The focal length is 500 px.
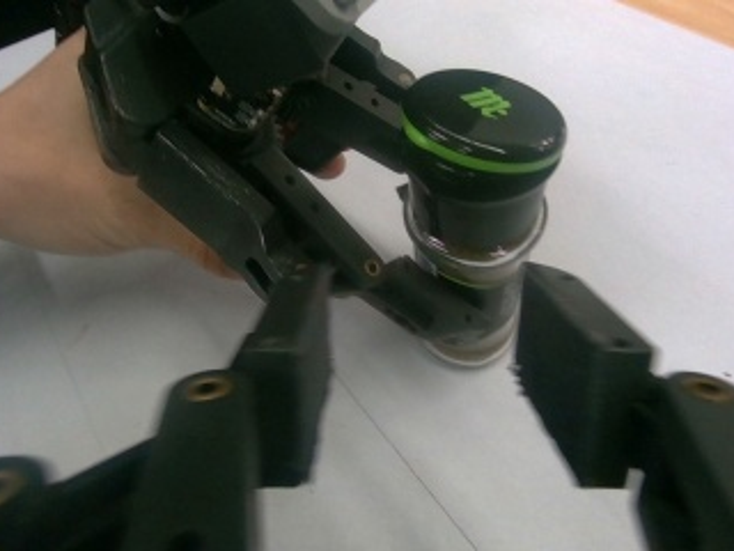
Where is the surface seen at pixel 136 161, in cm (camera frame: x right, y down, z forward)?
(-5.7, -2.8, 12.4)

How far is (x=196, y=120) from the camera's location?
0.120 m

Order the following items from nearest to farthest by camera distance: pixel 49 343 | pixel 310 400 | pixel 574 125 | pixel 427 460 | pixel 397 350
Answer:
pixel 310 400 → pixel 427 460 → pixel 397 350 → pixel 49 343 → pixel 574 125

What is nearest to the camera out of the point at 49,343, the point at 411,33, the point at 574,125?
the point at 49,343

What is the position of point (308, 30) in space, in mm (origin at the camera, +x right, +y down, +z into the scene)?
(-11, -47, 97)

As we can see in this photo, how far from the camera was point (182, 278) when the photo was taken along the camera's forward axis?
0.243m

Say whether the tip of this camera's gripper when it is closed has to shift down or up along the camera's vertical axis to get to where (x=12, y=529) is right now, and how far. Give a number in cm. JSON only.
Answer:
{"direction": "down", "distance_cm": 1.9}

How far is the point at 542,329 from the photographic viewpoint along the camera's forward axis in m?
0.088

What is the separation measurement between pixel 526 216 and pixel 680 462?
77 mm

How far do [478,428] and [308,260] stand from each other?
0.320ft

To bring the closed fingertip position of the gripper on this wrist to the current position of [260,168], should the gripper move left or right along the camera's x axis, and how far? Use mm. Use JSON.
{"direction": "left", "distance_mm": 39}

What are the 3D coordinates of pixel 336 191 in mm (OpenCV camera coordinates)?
(-16, -44, 262)

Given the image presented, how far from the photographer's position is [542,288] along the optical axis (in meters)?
0.088

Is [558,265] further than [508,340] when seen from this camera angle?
Yes

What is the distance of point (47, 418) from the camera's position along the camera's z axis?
0.693 feet

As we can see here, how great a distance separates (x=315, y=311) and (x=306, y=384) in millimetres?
15

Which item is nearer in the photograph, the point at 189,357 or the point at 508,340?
the point at 508,340

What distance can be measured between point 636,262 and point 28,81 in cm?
23.8

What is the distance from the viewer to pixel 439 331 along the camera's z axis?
0.155m

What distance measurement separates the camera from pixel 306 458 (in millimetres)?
76

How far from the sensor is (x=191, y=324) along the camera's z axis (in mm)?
228

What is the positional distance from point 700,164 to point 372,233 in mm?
167

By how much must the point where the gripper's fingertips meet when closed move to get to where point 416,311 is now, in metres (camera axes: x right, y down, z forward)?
(0.003, 0.004, 0.038)

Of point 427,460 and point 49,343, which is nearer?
point 427,460

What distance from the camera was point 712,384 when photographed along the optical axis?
66mm

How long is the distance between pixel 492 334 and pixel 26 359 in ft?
0.678

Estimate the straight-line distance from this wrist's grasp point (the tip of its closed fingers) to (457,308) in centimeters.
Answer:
4.3
